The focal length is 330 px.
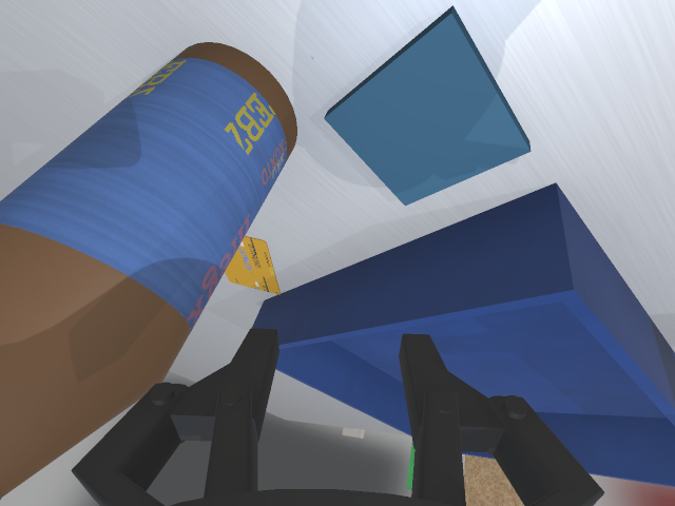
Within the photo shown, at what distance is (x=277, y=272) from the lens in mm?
286

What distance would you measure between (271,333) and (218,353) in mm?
563

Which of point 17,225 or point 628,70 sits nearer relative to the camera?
point 17,225

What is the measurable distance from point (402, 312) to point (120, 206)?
134 mm

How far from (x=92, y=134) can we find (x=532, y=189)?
0.175 meters

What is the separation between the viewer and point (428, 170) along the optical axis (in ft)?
0.498

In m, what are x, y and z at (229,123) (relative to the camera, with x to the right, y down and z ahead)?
(-0.039, -0.047, 0.120)

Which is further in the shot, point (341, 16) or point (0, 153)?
point (0, 153)

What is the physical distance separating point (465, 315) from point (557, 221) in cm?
5.4

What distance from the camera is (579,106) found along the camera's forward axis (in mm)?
121

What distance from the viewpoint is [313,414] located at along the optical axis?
0.856 meters

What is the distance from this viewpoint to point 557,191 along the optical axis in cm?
14.4

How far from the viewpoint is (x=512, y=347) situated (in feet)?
0.897

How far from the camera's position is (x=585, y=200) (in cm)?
15.0

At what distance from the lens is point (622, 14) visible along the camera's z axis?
9.8cm

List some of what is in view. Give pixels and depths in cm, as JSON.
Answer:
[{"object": "bottle", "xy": [129, 246], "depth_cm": 8.7}, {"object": "card", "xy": [253, 266], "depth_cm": 28.7}, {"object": "bin", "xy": [497, 347], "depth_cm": 28.0}, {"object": "tile", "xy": [430, 115], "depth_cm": 13.1}]

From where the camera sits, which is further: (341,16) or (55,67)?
(55,67)

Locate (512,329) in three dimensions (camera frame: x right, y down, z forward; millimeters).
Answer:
(133, 58, 251)
